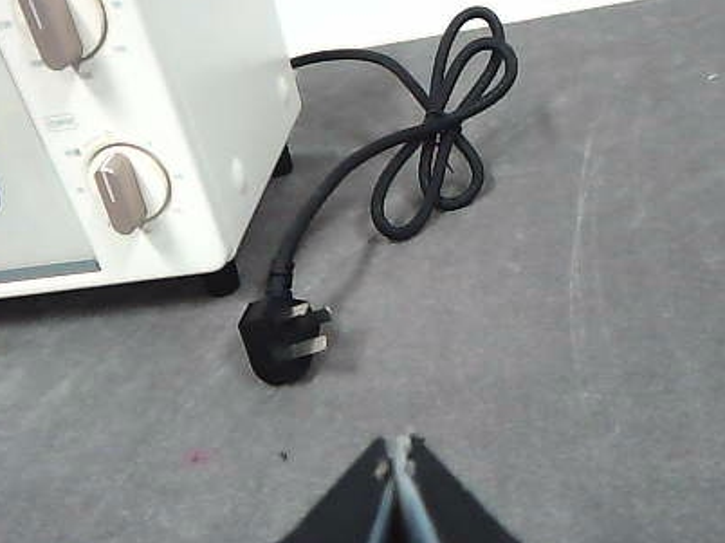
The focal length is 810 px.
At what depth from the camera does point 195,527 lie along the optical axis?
0.963ft

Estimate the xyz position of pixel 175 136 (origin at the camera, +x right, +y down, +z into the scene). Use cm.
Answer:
(-8.1, -5.9, 36.2)

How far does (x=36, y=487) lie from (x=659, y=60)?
1.606 ft

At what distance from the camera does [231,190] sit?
1.341 ft

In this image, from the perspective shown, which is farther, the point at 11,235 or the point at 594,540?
the point at 11,235

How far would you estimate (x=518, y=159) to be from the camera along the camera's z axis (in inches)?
19.63

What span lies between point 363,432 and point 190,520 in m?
0.072

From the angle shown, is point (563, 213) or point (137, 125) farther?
point (563, 213)

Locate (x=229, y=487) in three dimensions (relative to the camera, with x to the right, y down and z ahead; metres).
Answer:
(-0.050, 0.082, 0.307)

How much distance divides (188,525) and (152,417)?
0.071 m

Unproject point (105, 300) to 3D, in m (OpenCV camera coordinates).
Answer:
(-0.140, 0.016, 0.452)

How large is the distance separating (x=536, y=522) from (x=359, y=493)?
175mm

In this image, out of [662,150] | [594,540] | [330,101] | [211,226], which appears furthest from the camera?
[330,101]

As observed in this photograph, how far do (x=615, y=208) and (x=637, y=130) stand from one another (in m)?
0.097

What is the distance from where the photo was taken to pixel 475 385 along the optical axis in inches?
12.89

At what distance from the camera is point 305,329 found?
13.59 inches

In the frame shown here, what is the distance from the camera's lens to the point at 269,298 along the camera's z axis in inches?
13.88

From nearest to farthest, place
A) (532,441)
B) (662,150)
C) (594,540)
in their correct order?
1. (594,540)
2. (532,441)
3. (662,150)

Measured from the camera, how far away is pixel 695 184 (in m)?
0.425

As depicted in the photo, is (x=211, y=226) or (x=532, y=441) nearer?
(x=532, y=441)

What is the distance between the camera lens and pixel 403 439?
30.1 cm

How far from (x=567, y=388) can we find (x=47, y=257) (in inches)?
10.08

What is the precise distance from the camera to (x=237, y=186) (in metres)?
0.415
